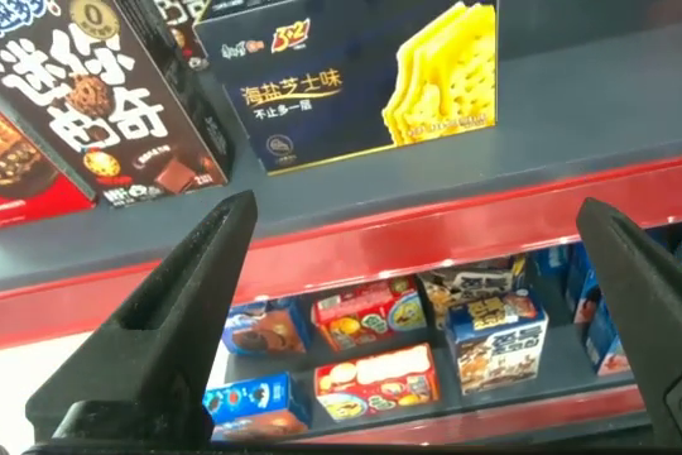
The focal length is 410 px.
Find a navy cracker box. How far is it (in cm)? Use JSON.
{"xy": [356, 77], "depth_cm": 24.4}
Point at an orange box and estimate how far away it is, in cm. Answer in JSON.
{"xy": [365, 386], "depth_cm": 52.5}
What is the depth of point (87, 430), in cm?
6.1
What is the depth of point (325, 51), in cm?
23.2
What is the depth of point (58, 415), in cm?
6.3
